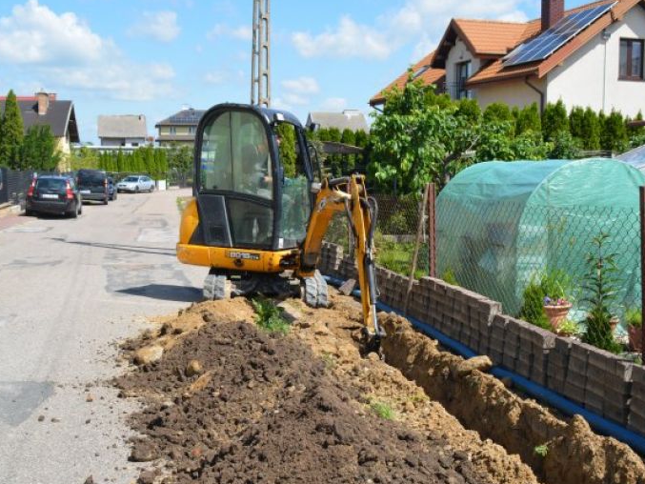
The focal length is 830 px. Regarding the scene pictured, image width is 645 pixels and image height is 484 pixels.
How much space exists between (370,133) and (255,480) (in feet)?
45.9

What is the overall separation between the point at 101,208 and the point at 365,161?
23.1m

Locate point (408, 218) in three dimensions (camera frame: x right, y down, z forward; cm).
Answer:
(145, -39, 1398)

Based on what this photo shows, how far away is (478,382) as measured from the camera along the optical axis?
21.8 ft

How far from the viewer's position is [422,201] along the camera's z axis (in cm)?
1014

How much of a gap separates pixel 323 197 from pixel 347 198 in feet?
3.58

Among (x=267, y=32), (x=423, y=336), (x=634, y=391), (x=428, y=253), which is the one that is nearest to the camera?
(x=634, y=391)

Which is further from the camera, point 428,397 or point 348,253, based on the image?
point 348,253

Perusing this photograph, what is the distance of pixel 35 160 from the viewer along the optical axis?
4841cm

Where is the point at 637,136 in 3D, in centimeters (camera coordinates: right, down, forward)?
(1034, -345, 2705)

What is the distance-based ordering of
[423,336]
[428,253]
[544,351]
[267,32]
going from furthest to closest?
[267,32] > [428,253] > [423,336] > [544,351]

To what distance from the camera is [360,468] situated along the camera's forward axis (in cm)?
476

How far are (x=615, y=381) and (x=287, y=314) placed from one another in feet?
18.0

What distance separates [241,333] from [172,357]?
2.33ft

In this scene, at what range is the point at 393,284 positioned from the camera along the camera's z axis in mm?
10327

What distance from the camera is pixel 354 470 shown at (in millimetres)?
4768

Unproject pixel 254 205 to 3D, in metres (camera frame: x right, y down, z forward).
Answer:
(-0.93, -0.50, 11.40)

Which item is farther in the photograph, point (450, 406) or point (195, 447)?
point (450, 406)

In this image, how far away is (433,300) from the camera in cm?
888

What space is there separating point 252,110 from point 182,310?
281cm

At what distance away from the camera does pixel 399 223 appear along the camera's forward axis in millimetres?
14214

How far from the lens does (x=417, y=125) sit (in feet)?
57.0

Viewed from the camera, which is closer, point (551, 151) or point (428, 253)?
point (428, 253)
